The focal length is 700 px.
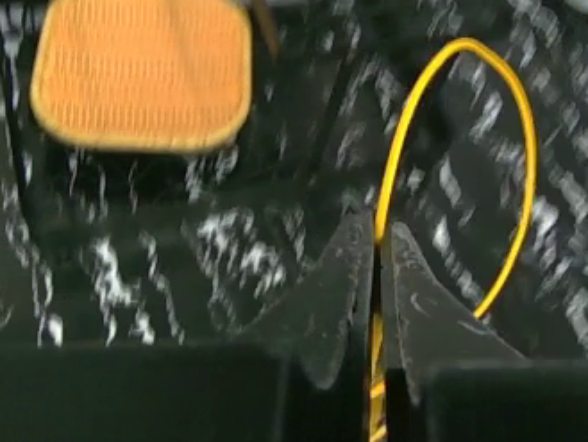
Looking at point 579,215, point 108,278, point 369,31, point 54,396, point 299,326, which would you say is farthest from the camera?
point 369,31

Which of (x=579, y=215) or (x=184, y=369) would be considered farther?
(x=579, y=215)

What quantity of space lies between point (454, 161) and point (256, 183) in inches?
8.82

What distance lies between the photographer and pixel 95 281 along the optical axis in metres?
0.66

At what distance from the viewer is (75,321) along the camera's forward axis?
2.101 ft

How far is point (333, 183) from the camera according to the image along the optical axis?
72.2 centimetres

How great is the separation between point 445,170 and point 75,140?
0.38 meters

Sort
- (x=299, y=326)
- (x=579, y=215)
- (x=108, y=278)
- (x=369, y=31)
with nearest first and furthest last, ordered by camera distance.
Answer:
1. (x=299, y=326)
2. (x=108, y=278)
3. (x=579, y=215)
4. (x=369, y=31)

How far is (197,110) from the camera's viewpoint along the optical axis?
2.259ft

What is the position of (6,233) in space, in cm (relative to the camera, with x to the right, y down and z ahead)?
(-25.4, 0.9, 66.6)

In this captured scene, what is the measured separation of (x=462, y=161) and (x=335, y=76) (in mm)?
177

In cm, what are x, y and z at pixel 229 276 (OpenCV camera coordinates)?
(-5.8, 5.0, 67.5)

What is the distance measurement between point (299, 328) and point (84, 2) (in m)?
0.70

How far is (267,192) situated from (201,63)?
0.15m

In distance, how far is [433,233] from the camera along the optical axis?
723 millimetres

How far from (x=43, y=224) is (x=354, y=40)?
0.40 metres

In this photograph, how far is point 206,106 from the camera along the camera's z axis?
691 millimetres

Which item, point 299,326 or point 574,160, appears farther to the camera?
point 574,160

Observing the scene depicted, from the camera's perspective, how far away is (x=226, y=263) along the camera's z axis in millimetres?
680

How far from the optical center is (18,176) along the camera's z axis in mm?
675

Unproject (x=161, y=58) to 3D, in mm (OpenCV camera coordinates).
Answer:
(-132, -165, 715)

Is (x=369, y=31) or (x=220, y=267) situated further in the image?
(x=369, y=31)

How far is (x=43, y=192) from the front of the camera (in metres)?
0.69
